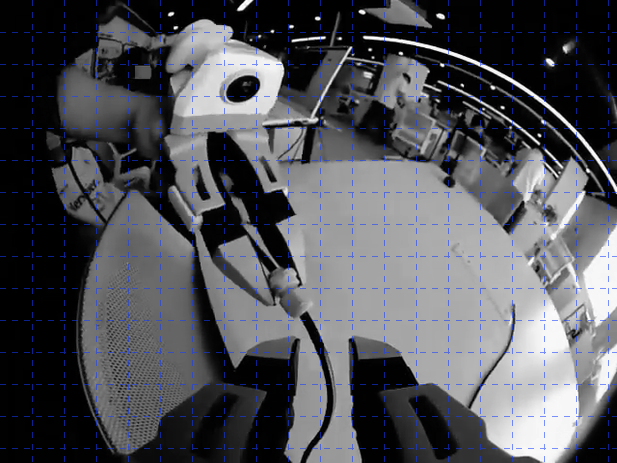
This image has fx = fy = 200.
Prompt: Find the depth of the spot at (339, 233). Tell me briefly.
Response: 42.1 cm from the camera.

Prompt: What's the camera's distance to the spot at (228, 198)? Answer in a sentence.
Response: I'd say 11.9 cm.

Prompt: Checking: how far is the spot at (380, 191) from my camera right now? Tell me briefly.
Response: Looks like 58.1 cm.

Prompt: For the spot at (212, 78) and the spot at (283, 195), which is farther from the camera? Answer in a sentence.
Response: The farther one is the spot at (283, 195).

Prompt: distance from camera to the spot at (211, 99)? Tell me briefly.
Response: Roughly 8.8 cm from the viewpoint.

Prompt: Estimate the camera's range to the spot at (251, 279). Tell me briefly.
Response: 11.2 cm.

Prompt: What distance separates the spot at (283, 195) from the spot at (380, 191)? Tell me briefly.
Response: Estimated: 49.9 cm.

